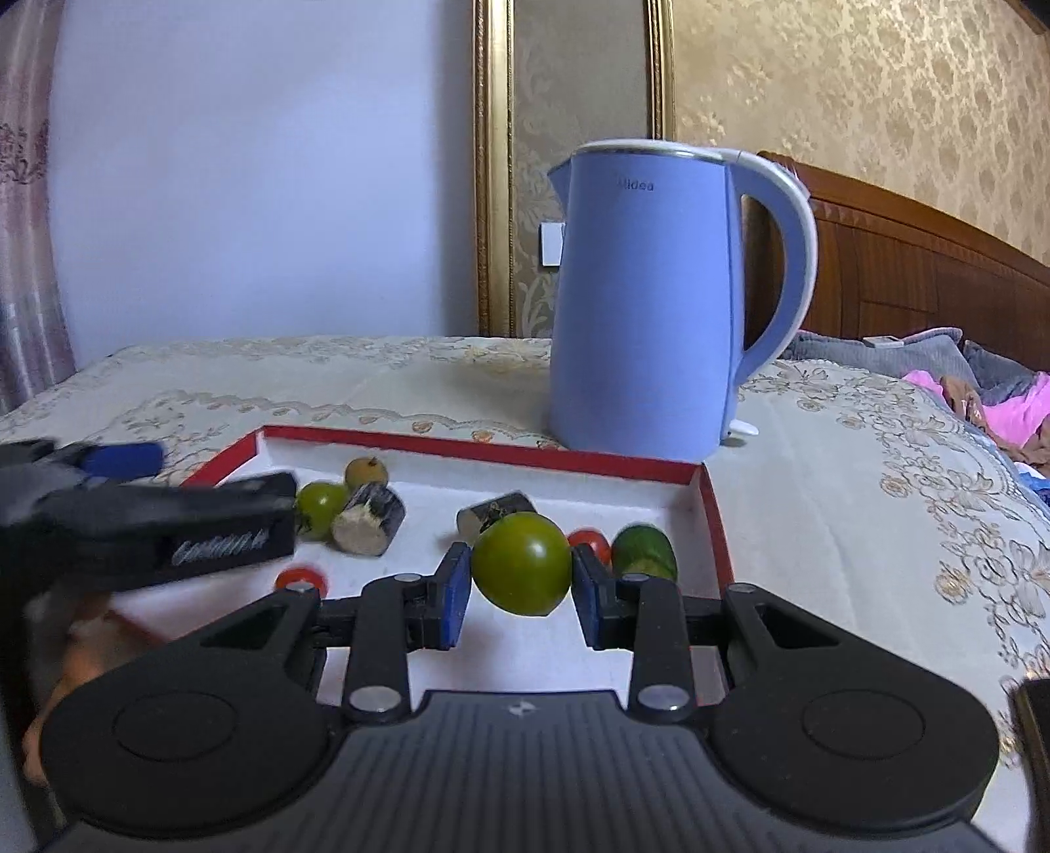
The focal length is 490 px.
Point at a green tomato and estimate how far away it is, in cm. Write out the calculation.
Location: (523, 558)
Edges: (519, 614), (522, 512)
Size in the image = √((522 - 519)² + (614 - 512)²) = 102 px
Real size ≈ 3.0 cm
Distance from the camera = focal length × real size / size in the image = 490 × 3.0 / 102 = 14.4 cm
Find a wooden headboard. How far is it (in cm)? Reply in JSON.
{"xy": [902, 268], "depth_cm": 94.0}
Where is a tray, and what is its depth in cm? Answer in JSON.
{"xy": [439, 475], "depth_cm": 31.7}
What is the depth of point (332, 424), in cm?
40.4
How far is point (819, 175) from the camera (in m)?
0.882
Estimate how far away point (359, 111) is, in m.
0.848
